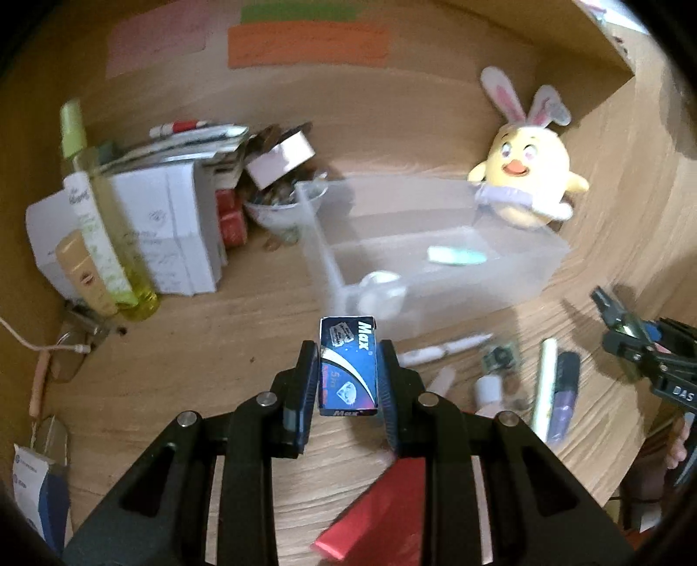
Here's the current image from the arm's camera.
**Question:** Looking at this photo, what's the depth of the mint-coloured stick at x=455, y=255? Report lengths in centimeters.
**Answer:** Around 28.1 centimeters.

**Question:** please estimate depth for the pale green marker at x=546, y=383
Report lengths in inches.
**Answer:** Its depth is about 6.5 inches.

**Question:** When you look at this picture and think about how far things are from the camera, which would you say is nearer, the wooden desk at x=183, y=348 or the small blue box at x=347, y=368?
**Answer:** Going with the small blue box.

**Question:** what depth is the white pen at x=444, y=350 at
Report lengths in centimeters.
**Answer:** 19.9 centimeters from the camera.

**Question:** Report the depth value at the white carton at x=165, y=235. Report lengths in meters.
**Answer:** Maybe 0.192 meters.

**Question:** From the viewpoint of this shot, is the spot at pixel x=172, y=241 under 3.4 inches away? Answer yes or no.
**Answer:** no

